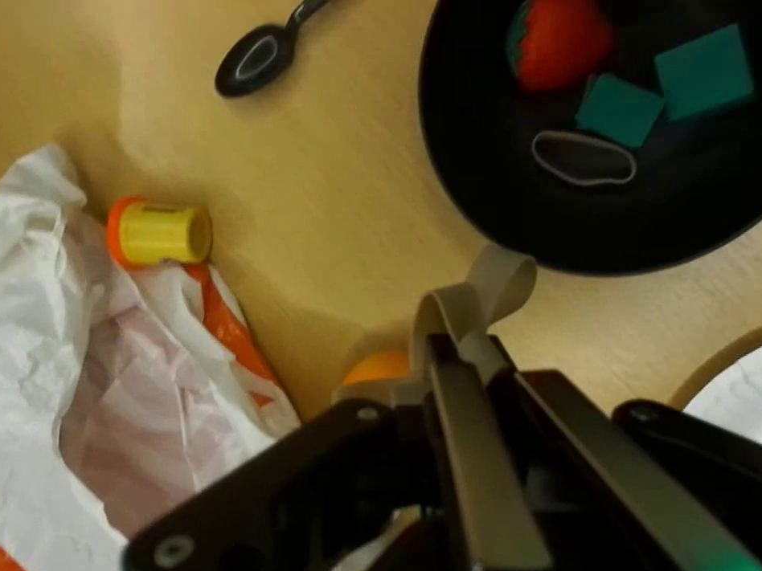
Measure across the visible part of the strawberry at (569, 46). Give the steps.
Physical size ≈ 4.3 cm
Endpoints: (520, 46), (611, 46)
Apparent size = 611 − 520 = 91 px
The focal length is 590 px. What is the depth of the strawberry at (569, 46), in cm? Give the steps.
Distance = focal length × physical size / apparent size = 590 × 4.3 / 91 = 27.9 cm
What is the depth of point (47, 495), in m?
0.394
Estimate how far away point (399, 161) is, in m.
0.363
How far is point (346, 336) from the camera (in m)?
0.409
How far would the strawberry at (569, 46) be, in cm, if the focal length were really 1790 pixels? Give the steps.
Distance = focal length × physical size / apparent size = 1790 × 4.3 / 91 = 84.6 cm
